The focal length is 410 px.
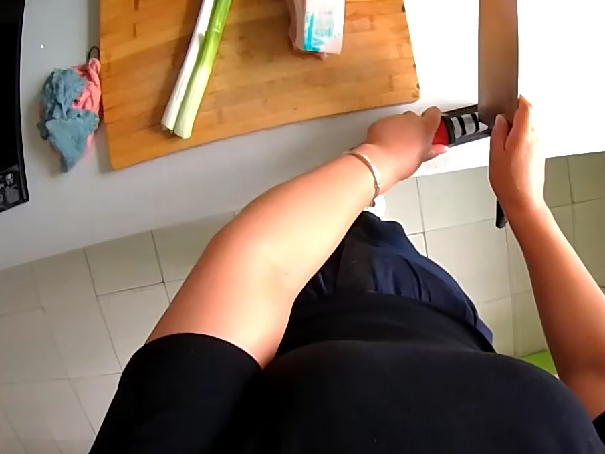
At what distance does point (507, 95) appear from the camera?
0.402 m

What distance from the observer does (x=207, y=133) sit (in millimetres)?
515

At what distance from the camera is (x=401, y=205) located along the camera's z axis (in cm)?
130.1

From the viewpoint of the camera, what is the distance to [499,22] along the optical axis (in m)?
0.371

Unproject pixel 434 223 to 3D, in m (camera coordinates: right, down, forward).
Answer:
(0.431, -0.012, 1.303)

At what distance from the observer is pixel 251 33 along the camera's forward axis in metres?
0.504

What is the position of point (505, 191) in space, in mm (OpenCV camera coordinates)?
(216, -40, 403)

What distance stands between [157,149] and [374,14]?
0.333m

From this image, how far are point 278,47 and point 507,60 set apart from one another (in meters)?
0.287

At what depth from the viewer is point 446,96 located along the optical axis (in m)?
0.525

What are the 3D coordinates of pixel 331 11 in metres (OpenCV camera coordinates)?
(0.021, -0.256, 0.445)

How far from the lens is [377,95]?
50.8 cm

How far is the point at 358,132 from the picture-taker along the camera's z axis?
0.540m

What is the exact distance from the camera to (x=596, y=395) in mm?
256

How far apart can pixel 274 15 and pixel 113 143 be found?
0.273 m
